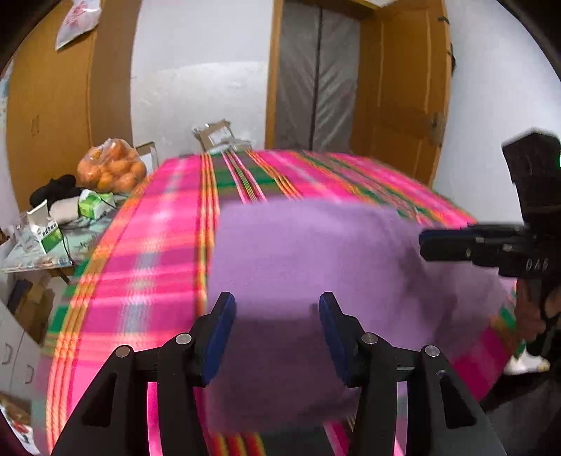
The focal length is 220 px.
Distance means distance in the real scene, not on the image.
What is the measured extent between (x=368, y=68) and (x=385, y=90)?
0.36m

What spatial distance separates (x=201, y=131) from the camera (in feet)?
3.83

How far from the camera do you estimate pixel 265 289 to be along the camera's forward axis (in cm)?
15.1

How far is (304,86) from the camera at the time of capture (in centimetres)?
143.5

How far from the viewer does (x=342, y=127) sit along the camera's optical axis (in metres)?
1.71

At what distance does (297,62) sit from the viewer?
1302mm

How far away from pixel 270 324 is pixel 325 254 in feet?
0.27

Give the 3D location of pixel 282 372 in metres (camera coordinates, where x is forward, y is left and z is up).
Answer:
(0.110, -0.002, -0.077)

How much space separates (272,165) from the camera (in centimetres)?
51.4

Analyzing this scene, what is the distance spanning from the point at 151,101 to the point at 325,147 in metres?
1.49

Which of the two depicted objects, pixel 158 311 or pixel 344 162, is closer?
pixel 158 311

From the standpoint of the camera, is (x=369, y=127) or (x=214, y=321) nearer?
(x=214, y=321)

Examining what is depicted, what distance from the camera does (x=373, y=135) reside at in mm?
1399

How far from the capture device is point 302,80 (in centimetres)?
140.2

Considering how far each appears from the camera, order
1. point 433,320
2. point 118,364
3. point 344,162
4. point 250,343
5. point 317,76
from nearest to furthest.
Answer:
point 118,364 < point 250,343 < point 433,320 < point 344,162 < point 317,76

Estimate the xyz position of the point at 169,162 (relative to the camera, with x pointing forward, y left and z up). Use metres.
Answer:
(0.538, 0.319, 0.226)

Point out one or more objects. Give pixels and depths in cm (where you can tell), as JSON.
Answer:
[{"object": "purple garment", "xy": [309, 253], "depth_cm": 18.4}, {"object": "side table", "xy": [87, 233]}, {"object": "wooden door", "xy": [400, 91], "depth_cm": 98.6}]

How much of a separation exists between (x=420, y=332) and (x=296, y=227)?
148mm
